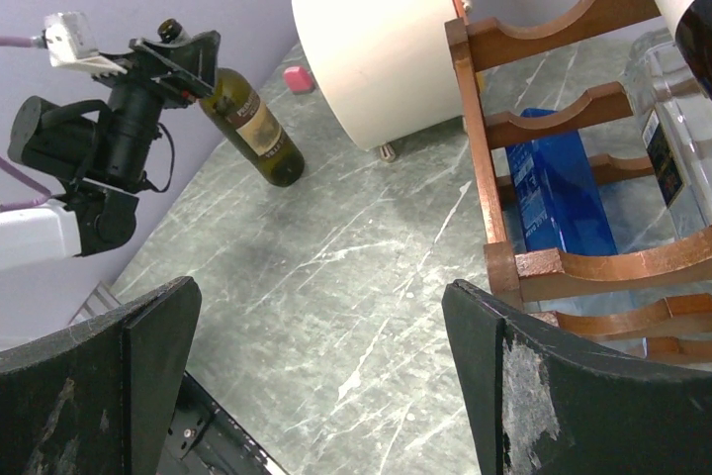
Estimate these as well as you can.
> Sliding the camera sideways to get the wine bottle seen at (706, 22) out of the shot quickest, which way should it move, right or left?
Left.
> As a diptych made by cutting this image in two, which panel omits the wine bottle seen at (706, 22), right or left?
Left.
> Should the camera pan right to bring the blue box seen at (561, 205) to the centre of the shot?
Yes.
